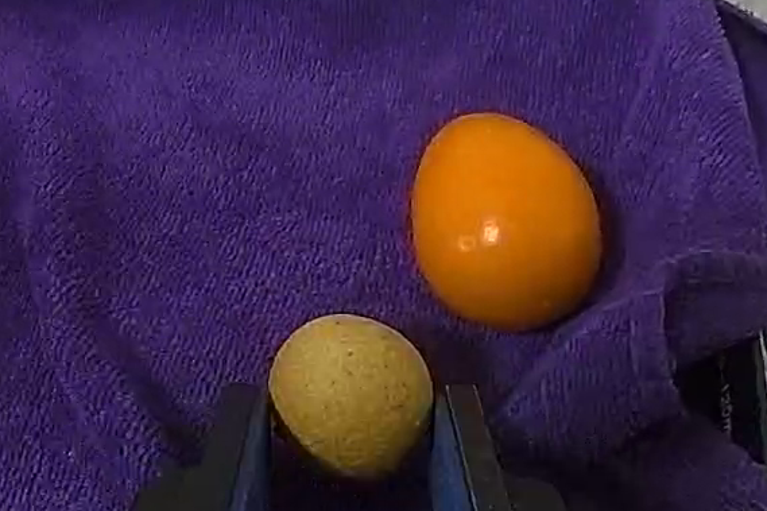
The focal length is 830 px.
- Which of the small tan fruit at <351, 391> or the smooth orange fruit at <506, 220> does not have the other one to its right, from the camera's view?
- the smooth orange fruit
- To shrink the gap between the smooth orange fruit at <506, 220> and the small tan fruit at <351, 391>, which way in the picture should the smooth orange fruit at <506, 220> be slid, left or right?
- left
